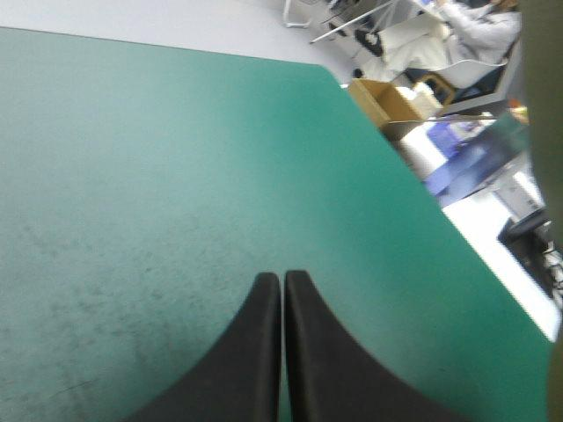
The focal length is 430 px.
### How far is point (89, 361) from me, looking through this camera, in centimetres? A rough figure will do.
The camera is 32 centimetres from point (89, 361).

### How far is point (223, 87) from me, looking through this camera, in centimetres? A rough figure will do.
The camera is 68 centimetres from point (223, 87).

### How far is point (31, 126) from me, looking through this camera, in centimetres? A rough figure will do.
The camera is 43 centimetres from point (31, 126).

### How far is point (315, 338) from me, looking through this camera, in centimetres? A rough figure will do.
The camera is 8 centimetres from point (315, 338).

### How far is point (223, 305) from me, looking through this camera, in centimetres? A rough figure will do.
The camera is 42 centimetres from point (223, 305).

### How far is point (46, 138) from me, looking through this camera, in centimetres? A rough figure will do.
The camera is 43 centimetres from point (46, 138).

